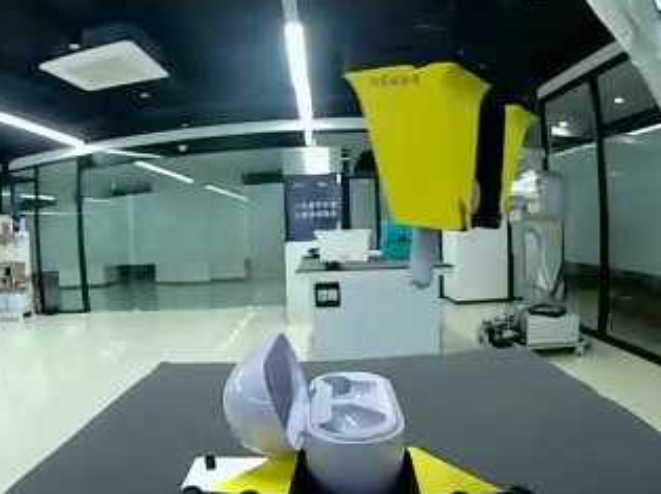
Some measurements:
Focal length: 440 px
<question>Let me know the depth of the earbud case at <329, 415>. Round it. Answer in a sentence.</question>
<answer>The earbud case at <329, 415> sits about 0.1 m away.</answer>
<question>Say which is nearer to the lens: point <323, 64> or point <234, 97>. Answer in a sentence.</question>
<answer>The closer one is point <323, 64>.</answer>
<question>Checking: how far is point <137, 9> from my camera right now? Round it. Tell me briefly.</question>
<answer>About 2.7 m from the camera.</answer>
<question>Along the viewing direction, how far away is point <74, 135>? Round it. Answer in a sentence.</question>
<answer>It's 4.8 m away.</answer>
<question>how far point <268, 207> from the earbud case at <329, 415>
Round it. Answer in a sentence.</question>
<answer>It comes to 5.0 m.</answer>
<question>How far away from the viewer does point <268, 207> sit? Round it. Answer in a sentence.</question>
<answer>It's 5.0 m away.</answer>
